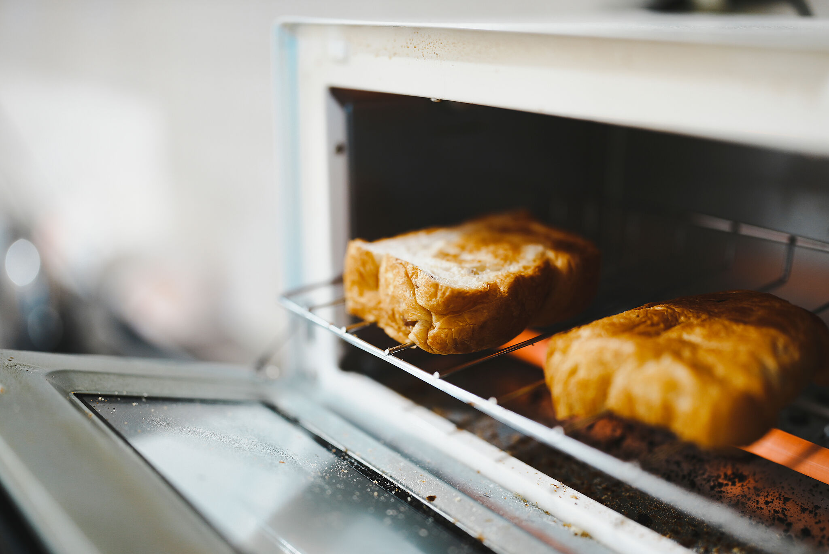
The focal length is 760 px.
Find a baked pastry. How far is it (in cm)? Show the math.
Pixel: (470, 281)
Endpoints: (346, 293), (597, 269)
Span in pixels = sqrt((597 - 346)**2 + (293 - 269)**2) = 252 px
Physical span ~ 13.0 cm
Distance = focal length * physical span / span in pixels = 760 * 13.0 / 252 = 39.2 cm
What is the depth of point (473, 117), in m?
0.48
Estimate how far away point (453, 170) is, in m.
0.48
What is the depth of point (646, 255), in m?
0.53
